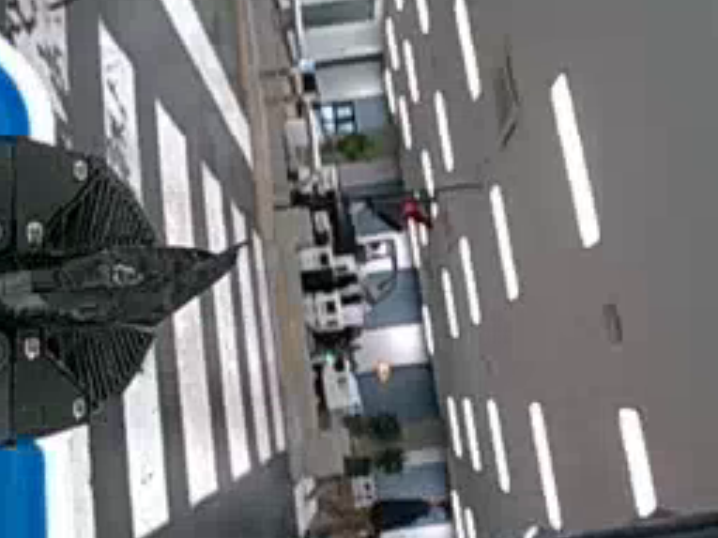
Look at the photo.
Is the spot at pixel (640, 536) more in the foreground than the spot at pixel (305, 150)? Yes
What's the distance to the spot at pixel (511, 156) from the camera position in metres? The camera sees the spot at pixel (511, 156) at a depth of 5.88 metres.
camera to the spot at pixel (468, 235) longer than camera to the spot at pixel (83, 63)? Yes
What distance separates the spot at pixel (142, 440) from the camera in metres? The estimated depth of the spot at pixel (142, 440) from the camera is 2.49 metres.
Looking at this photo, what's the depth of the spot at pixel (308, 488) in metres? Measured from the camera, the spot at pixel (308, 488) is 7.10 metres away.
